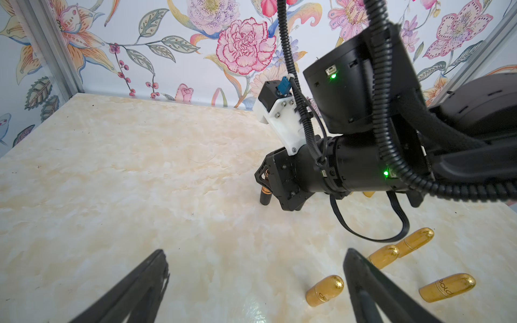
Fingertips to the tall glittery gold cylinder at (x=456, y=284): how far (centimeters)? A rough figure will do. Digits only.
Answer: 32
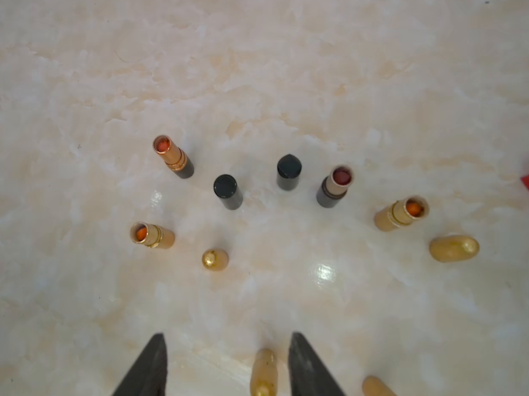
Fingertips to the shiny gold lipstick tube at (x=407, y=211): how far (centimeters)? A rough figure will do. Digits only.
Answer: 18
